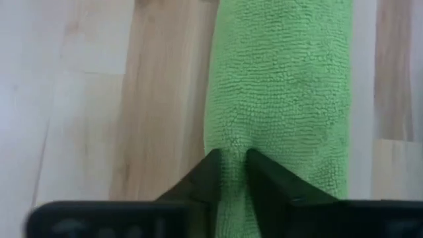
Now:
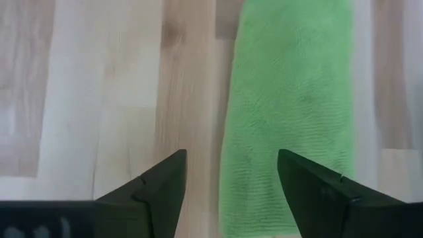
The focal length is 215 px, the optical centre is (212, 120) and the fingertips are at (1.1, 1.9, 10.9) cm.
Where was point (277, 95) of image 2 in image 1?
[264, 75]
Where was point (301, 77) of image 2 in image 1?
[293, 55]
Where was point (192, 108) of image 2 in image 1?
[166, 80]
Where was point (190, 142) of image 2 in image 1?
[160, 121]
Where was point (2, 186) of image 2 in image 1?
out of view
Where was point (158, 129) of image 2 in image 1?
[124, 102]
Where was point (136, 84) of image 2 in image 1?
[102, 47]
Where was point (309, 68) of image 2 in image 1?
[303, 44]
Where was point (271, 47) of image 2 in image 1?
[262, 13]
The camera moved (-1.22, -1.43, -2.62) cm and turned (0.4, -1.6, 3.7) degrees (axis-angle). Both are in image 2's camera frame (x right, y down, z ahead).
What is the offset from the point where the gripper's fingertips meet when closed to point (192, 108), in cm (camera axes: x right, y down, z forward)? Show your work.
Same point in image 1: (166, 80)
Lens distortion: small
Without the rotation = (166, 80) rotated by (-0.4, 1.6, -3.7) degrees = (170, 85)
Disparity in y = 85 - 108 = -23 px
Pixels from centre = 85 - 120 = -35 px
Depth = (focal length × move down - pixels from centre × move ahead) / disparity = (215 × (-1.43) - (-35) × (-2.62)) / (-23) = (-307.45 - 91.7) / (-23) = -399.15 / (-23) = 17.4 cm
Right of the camera = (x - centre x) × depth / focal length = (192 - 212) × 17.4 / 215 = -1.6 cm
Down from the camera = (y - centre y) × depth / focal length = (108 - 120) × 17.4 / 215 = -1.0 cm
From the fingertips = (right, down, depth) - fingertips = (-1.6, -1.0, 17.4) - (1.1, 1.9, 10.9) = (-2.7, -2.9, 6.5) cm
Is that point where the fingertips would close? no
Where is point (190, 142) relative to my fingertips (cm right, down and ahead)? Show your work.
Same point in image 1: (160, 121)
Lens distortion: small
Without the rotation = (160, 121) rotated by (-0.4, 1.6, -3.7) degrees = (167, 126)
Disparity in x = 167 - 190 = -23 px
Pixels from centre = 167 - 212 = -45 px
Depth = (focal length × move right - pixels from centre × move ahead) / disparity = (215 × (-1.22) - (-45) × (-2.62)) / (-23) = (-262.3 - 117.9) / (-23) = -380.2 / (-23) = 16.5 cm
Right of the camera = (x - centre x) × depth / focal length = (190 - 212) × 16.5 / 215 = -1.7 cm
Down from the camera = (y - centre y) × depth / focal length = (142 - 120) × 16.5 / 215 = 1.7 cm
From the fingertips = (right, down, depth) - fingertips = (-1.7, 1.7, 16.5) - (1.1, 1.9, 10.9) = (-2.8, -0.2, 5.6) cm
Is that point where the fingertips would close? no
